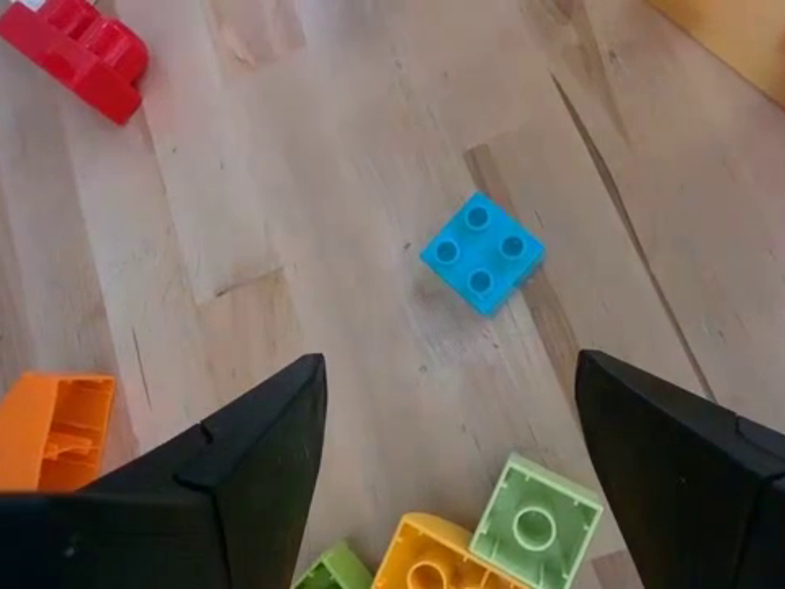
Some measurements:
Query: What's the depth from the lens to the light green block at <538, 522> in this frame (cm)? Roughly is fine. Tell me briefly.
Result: Approximately 17 centimeters.
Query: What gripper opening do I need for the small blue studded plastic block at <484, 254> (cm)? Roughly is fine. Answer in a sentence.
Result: It measures about 3 centimeters.
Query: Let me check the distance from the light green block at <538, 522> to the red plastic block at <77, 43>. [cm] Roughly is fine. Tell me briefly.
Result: About 28 centimeters, straight-line.
